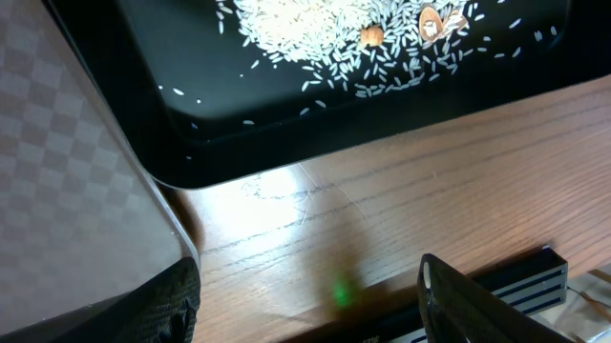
(1) Need to align with the black tray @ column 149, row 44: what's my horizontal and vertical correction? Use millimetres.
Solution: left: 82 mm, up: 64 mm
(2) Going 80 mm along the direction the fingers point: short of the black tray @ column 149, row 44 still? Return a boolean.
Solution: true
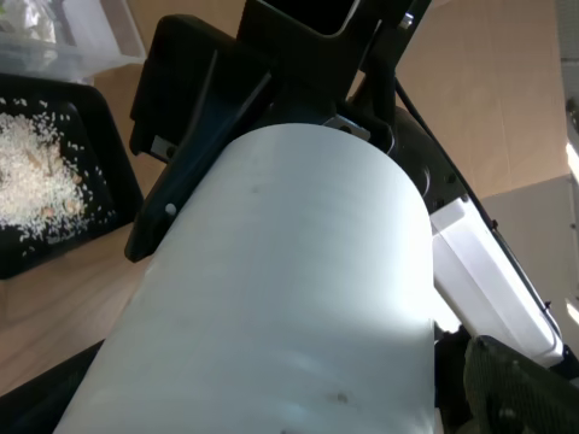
(3) Going 110 mm along the direction the fingers point: short of the black tray @ column 3, row 258 still? Return a boolean.
Solution: true
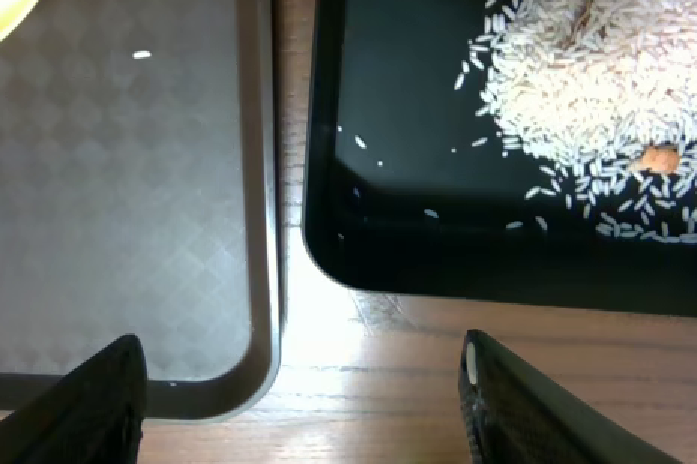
(4) Going 200 mm along the direction the fingers point: short of the black tray @ column 398, row 17 still? Return a boolean.
Solution: false
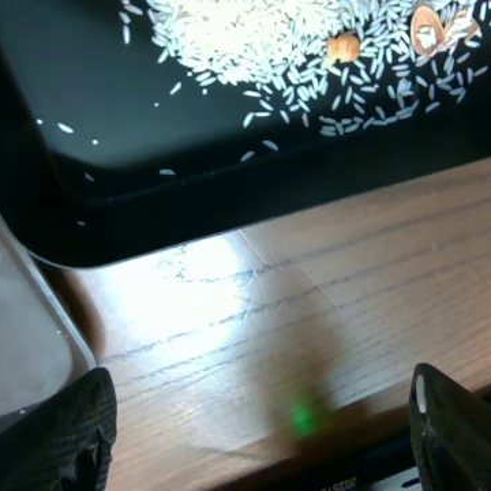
(5) Going 240 mm along the direction the fingers point: short of the black tray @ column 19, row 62 still? Return a boolean.
Solution: false
